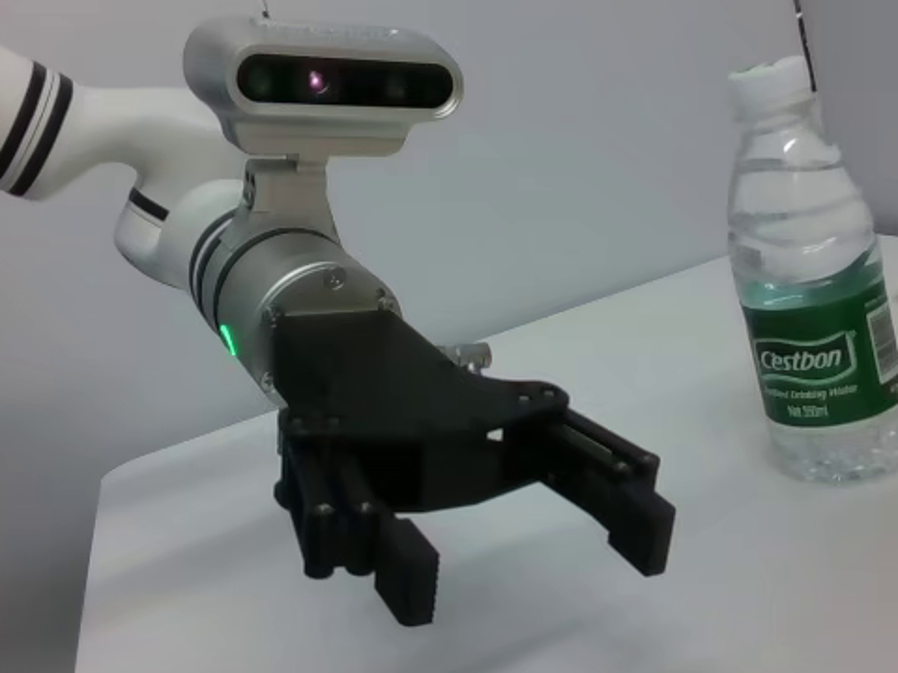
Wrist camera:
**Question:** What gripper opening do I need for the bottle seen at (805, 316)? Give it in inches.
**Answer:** 2.3 in

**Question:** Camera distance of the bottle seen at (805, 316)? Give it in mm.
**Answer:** 464 mm

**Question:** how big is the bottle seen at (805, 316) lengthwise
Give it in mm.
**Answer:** 177 mm

